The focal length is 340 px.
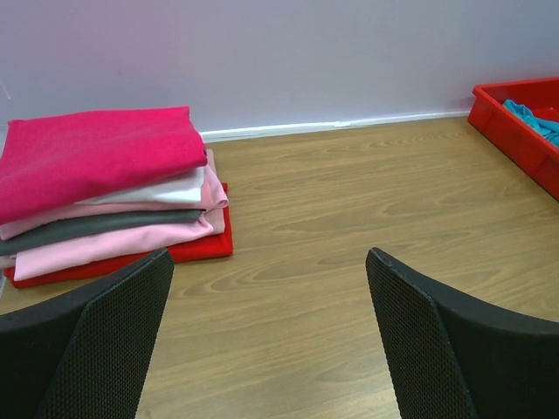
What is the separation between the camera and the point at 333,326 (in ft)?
1.398

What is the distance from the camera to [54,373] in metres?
0.074

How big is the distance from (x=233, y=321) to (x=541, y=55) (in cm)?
85.7

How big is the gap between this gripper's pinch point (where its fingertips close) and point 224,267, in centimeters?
33.6

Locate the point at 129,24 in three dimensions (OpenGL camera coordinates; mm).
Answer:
(-231, 287, -514)

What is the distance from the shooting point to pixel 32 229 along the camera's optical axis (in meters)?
0.401

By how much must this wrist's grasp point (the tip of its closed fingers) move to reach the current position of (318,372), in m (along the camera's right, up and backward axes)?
(0.048, -0.163, -0.240)

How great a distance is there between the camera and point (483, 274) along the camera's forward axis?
494mm

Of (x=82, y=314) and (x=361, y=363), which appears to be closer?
(x=82, y=314)

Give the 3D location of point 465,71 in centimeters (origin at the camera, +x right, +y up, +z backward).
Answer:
(39.3, 30.6, -72.6)

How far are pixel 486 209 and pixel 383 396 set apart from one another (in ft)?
1.246

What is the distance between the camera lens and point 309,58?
623mm

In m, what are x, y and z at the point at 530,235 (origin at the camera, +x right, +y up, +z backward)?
(0.406, -0.035, -0.552)

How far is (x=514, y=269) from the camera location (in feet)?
1.652

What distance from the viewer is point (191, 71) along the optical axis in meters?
0.587

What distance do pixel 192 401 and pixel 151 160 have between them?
267mm

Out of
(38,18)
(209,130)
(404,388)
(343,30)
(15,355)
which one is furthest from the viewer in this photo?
(209,130)

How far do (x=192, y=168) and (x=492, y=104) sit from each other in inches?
24.52

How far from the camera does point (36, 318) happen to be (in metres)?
0.076

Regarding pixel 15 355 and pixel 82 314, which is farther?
pixel 82 314

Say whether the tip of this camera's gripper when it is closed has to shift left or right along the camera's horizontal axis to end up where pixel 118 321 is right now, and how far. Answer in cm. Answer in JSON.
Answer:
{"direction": "left", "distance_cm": 4.2}

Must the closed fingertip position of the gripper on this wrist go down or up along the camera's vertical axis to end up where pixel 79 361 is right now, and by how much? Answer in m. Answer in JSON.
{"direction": "down", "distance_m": 0.018}

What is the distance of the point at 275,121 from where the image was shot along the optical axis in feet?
2.300

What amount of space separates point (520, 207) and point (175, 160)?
1.901 feet

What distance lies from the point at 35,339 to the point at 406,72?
2.495 ft

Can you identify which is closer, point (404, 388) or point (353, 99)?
point (404, 388)

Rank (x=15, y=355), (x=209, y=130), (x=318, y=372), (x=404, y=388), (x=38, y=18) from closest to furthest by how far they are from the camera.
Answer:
(x=15, y=355)
(x=404, y=388)
(x=318, y=372)
(x=38, y=18)
(x=209, y=130)
